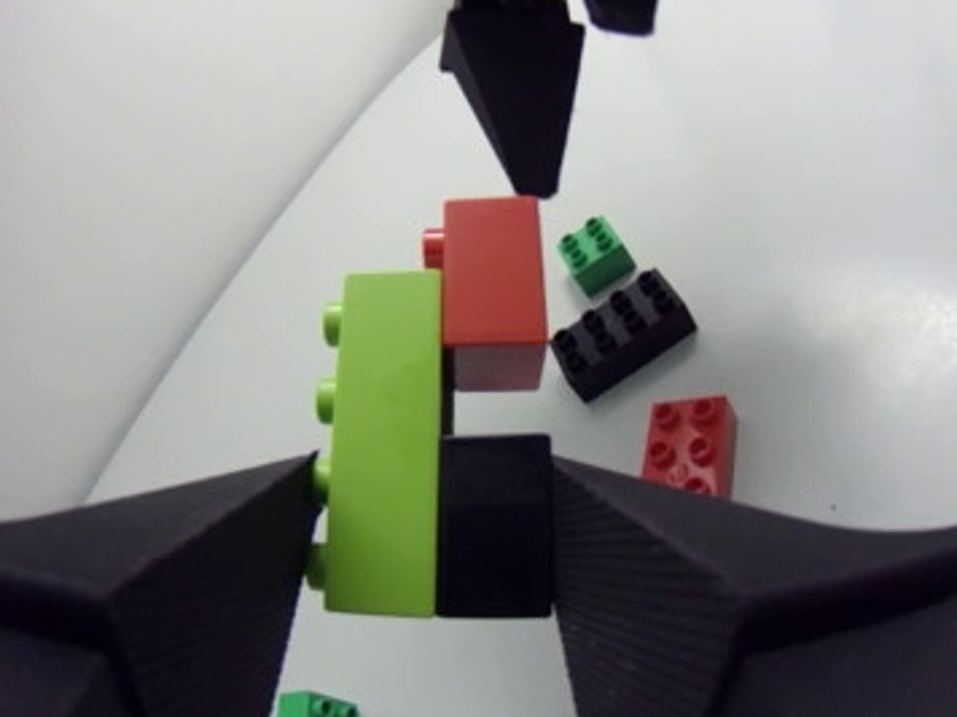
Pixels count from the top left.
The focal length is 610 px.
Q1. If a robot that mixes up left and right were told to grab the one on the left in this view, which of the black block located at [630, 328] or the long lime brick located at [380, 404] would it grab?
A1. the black block

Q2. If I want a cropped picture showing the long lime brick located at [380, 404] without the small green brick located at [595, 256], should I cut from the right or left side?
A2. right

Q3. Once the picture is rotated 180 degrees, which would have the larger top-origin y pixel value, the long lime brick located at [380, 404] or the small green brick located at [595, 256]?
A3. the small green brick

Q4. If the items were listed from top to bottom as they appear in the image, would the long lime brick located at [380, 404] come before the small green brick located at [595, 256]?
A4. no

